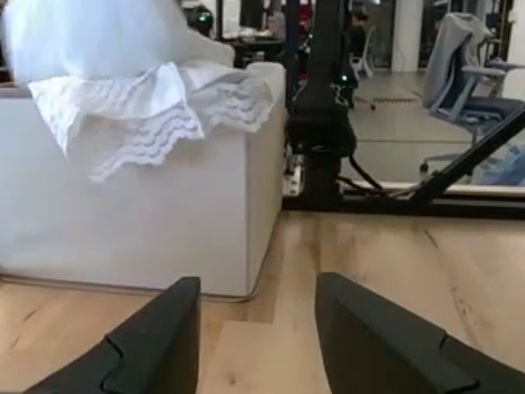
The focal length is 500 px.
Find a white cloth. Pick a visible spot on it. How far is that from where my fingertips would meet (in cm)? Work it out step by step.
Where the fingertips would meet: at (261, 295), depth ≈ 11.0 cm
White cloth: at (138, 87), depth ≈ 45.5 cm
Ahead = object depth - fingertip depth = 45.5 - 11.0 = 34.5 cm
Right of the fingertips ≈ -8.0 cm
Down from the fingertips ≈ -12.9 cm
Distance = √(ahead² + right² + down²) = √(34.5² + (-8.0)² + (-12.9)²) = 37.7 cm
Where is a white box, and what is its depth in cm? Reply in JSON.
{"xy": [172, 221], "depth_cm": 49.5}
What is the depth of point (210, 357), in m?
0.42
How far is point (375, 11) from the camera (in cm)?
462.4
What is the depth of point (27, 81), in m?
0.49
